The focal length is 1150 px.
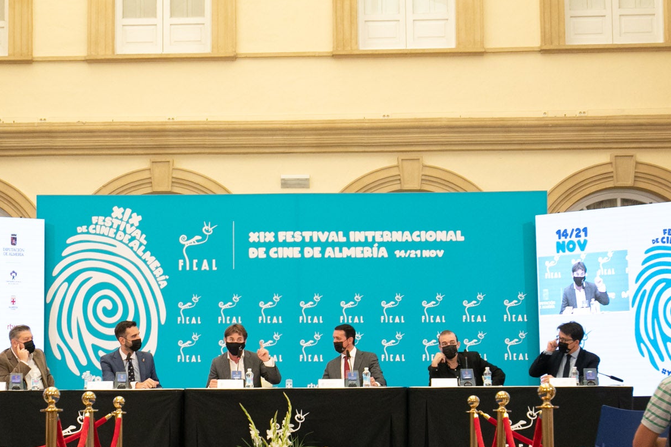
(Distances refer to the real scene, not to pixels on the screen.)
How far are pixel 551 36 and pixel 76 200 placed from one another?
4.99 m

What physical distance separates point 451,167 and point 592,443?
4.32 metres

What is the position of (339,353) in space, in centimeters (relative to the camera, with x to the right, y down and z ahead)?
(4, 118, 1037)

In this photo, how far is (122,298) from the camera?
10885 millimetres

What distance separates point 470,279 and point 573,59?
8.53ft

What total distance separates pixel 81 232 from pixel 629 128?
5475 mm

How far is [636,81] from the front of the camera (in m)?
11.8

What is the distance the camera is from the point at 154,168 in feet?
37.9

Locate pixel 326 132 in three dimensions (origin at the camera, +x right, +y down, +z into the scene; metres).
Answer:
(-0.10, -0.91, 11.63)

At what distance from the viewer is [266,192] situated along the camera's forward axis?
11.5 m

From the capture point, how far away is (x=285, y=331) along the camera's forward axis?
35.6 feet

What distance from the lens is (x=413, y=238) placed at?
1100cm

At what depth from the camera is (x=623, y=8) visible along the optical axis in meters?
12.1

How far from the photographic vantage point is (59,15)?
11792 millimetres

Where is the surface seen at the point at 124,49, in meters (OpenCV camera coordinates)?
(-2.17, -1.78, 11.88)

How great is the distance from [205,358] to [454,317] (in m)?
2.38

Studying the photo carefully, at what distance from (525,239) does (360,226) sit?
1557 millimetres

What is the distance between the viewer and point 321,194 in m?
11.1
